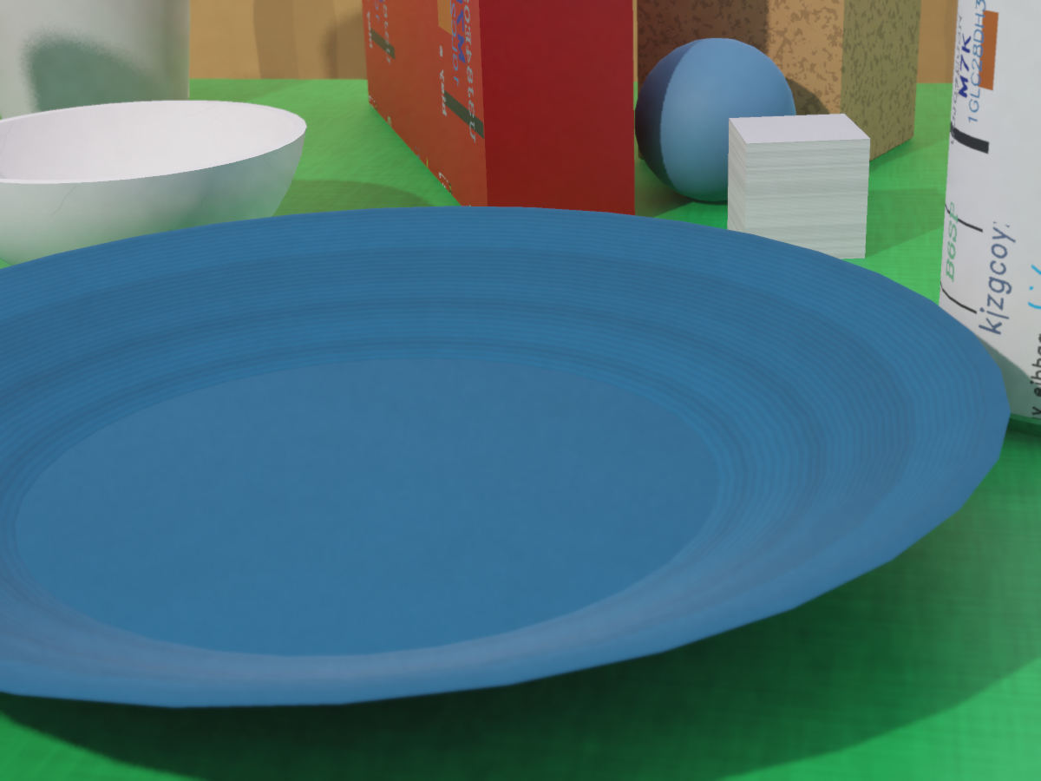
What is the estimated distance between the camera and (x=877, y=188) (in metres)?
0.438

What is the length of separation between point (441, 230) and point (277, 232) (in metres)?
0.034

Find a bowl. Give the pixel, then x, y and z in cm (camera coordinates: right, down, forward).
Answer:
(136, 151), at (-10.1, -6.3, 41.9)

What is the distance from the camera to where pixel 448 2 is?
41.7cm

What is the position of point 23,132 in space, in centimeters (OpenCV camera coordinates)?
(-12.6, -6.6, 40.6)

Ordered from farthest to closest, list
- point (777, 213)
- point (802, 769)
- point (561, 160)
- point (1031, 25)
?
point (561, 160)
point (777, 213)
point (1031, 25)
point (802, 769)

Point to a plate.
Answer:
[452,449]

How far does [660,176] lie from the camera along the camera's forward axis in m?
0.423

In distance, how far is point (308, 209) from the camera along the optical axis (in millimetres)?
438

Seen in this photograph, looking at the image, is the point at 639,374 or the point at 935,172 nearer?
the point at 639,374

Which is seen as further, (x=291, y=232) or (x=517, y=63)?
(x=517, y=63)

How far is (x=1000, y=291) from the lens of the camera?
26.9 cm

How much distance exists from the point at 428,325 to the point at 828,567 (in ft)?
0.479

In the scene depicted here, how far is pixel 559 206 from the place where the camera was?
0.405 meters

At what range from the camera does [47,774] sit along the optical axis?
0.192 m

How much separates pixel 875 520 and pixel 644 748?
0.140ft

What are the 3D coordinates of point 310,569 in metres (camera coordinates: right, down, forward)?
(-0.030, 0.026, 0.231)

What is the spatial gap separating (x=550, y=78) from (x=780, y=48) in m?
0.083

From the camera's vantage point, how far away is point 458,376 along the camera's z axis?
302mm
